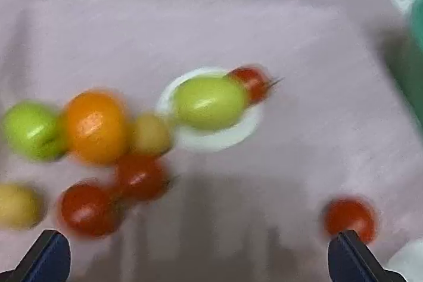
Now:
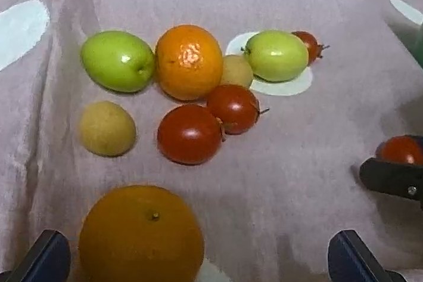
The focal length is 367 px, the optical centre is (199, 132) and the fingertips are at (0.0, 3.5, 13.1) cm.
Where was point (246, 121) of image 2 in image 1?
[152, 190]
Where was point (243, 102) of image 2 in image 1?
[150, 170]
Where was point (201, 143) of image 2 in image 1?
[94, 219]
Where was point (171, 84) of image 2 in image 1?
[82, 153]
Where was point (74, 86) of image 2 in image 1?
out of view
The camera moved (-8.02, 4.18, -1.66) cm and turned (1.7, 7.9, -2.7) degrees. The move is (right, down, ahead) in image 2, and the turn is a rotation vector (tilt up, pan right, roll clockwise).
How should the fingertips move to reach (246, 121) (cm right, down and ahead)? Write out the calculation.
Match in image 1: (152, 190)
Lens distortion: small
Corrected for the turn = (152, 190) rotated by (-1.7, -7.9, 2.7) degrees = (96, 199)
Disparity in x = 96 - 246 = -150 px
Pixels from centre = 96 - 199 = -103 px
Depth = (focal length * move right - pixels from centre * move ahead) / disparity = (367 * (-8.02) - (-103) * (-1.66)) / (-150) = (-2943.34 - 170.98) / (-150) = -3114.32 / (-150) = 20.8 cm
Right of the camera = (x - centre x) * depth / focal length = (246 - 199) * 20.8 / 367 = 2.7 cm
Down from the camera = (y - centre y) * depth / focal length = (121 - 132) * 20.8 / 367 = -0.6 cm
Offset = (right, down, depth) - fingertips = (2.7, -0.6, 20.8) - (0.0, 3.5, 13.1) = (2.7, -4.1, 7.7) cm
Between the fingers? no
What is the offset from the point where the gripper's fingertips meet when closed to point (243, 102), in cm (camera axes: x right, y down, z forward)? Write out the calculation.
Match in image 1: (150, 170)
Lens distortion: small
Corrected for the turn = (150, 170) rotated by (-1.7, -7.9, 2.7) degrees = (95, 179)
Disparity in x = 95 - 243 = -148 px
Pixels from centre = 95 - 199 = -104 px
Depth = (focal length * move right - pixels from centre * move ahead) / disparity = (367 * (-8.02) - (-104) * (-1.66)) / (-148) = (-2943.34 - 172.64) / (-148) = -3115.98 / (-148) = 21.1 cm
Right of the camera = (x - centre x) * depth / focal length = (243 - 199) * 21.1 / 367 = 2.5 cm
Down from the camera = (y - centre y) * depth / focal length = (102 - 132) * 21.1 / 367 = -1.7 cm
Offset = (right, down, depth) - fingertips = (2.5, -1.7, 21.1) - (0.0, 3.5, 13.1) = (2.5, -5.2, 8.0) cm
Between the fingers? no
